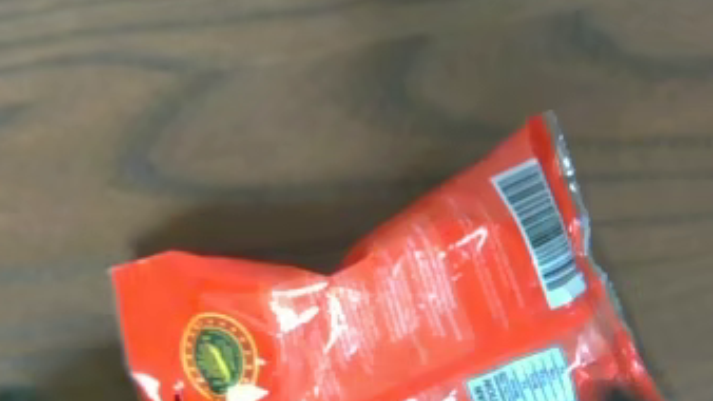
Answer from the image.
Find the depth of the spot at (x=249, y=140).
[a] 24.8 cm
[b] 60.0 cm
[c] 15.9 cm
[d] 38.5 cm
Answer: a
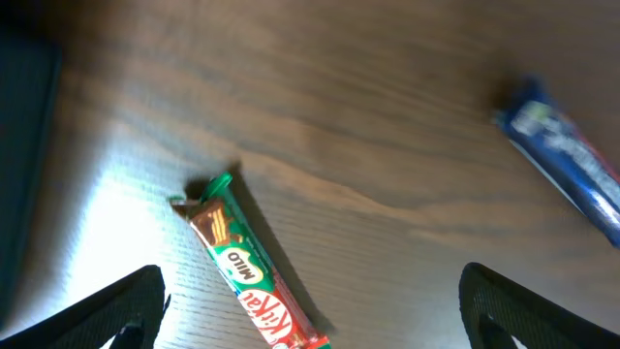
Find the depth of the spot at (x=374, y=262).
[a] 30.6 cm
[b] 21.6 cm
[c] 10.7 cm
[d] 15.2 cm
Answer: b
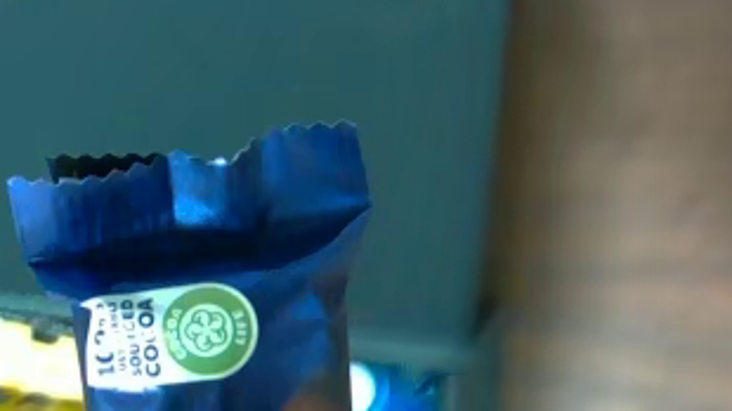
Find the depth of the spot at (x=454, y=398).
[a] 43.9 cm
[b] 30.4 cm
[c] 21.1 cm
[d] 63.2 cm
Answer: c
